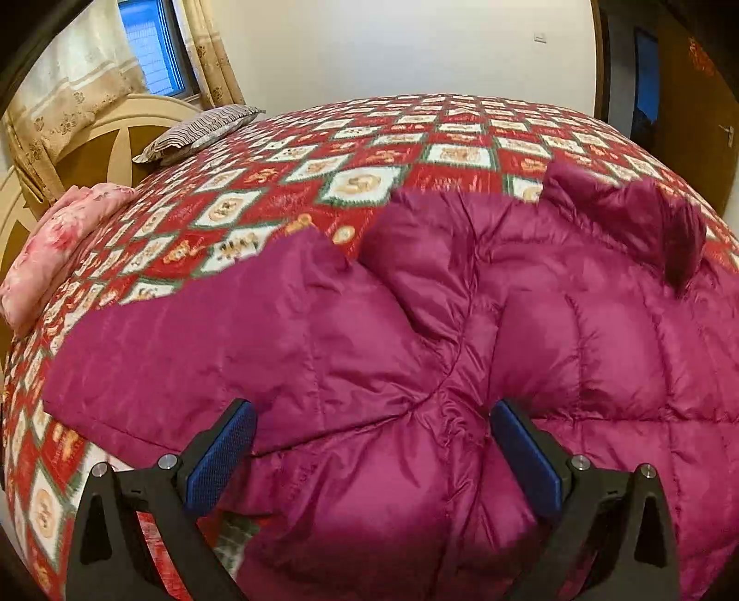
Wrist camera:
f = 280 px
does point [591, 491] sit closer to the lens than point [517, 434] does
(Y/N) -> Y.
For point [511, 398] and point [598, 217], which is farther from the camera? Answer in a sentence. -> Out of point [511, 398] and point [598, 217], the one further from the camera is point [598, 217].
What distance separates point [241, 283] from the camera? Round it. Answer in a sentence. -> From where the picture was taken, point [241, 283] is about 0.15 m away.
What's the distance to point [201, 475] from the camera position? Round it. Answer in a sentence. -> Looking through the camera, point [201, 475] is about 0.06 m away.
